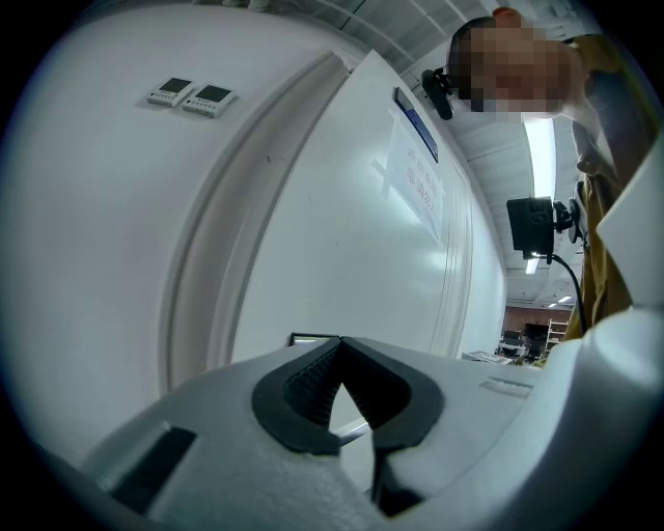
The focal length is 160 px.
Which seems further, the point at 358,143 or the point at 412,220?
the point at 412,220

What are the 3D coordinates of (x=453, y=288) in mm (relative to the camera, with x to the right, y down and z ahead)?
(537, 109, 598)

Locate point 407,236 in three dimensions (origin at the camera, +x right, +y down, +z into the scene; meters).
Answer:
(0.189, -0.071, 0.380)

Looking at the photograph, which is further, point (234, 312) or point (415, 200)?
point (415, 200)

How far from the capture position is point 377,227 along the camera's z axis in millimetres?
318

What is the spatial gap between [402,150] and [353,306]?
45.6 centimetres

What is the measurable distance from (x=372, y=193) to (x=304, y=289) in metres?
0.24

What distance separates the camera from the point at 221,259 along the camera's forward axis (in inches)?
7.82

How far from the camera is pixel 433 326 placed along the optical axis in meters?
0.49

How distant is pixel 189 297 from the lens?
6.83 inches

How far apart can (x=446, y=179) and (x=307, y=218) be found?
0.73 meters

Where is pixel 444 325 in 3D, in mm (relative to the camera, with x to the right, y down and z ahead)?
(465, 255, 555)

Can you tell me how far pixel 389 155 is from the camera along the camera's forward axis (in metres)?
0.35

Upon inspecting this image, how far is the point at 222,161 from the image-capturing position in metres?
0.19

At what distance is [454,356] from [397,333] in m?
0.65

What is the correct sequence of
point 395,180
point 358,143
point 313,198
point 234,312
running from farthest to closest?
point 395,180 → point 358,143 → point 313,198 → point 234,312

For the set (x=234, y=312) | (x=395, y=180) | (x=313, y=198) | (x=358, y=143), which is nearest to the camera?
(x=234, y=312)

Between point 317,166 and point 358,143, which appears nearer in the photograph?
point 317,166

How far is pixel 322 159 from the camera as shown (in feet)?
0.82

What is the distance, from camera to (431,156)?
497 mm

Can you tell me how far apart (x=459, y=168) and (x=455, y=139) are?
51.8 cm

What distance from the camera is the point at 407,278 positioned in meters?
0.38

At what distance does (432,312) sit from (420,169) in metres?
0.49
